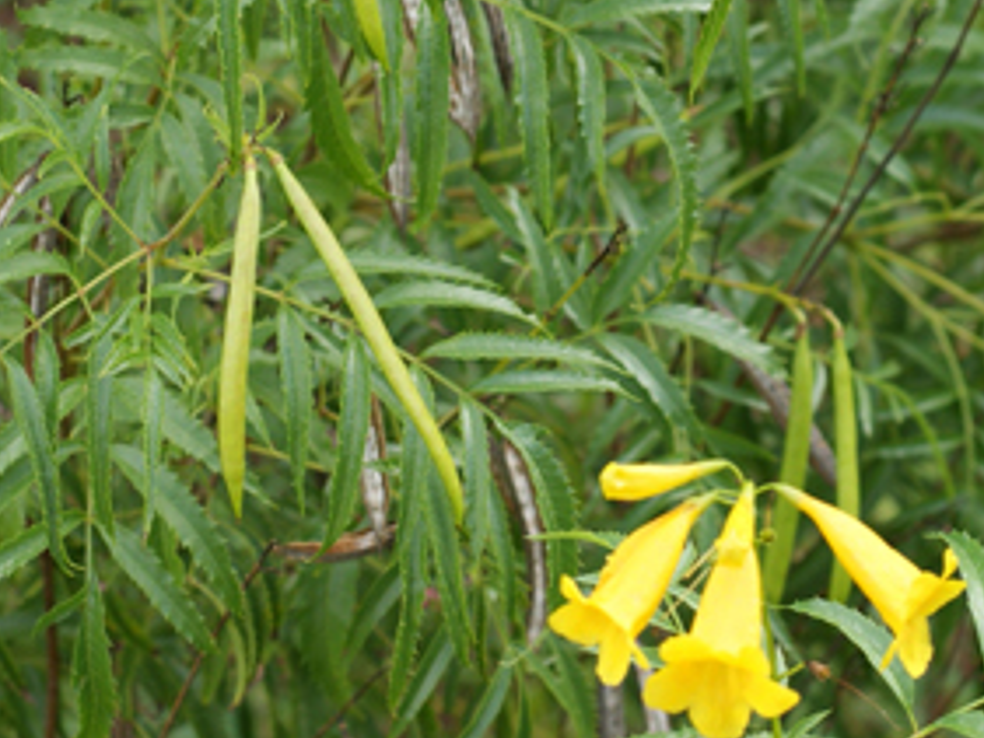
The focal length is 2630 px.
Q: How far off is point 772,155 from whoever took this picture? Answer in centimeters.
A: 100.7 centimeters
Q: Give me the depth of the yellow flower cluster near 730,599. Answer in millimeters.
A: 655 millimeters
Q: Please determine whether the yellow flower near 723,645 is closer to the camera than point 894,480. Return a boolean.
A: True
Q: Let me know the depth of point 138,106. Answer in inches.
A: 31.3 inches
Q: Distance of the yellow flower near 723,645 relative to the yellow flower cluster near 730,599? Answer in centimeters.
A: 1.3 centimeters
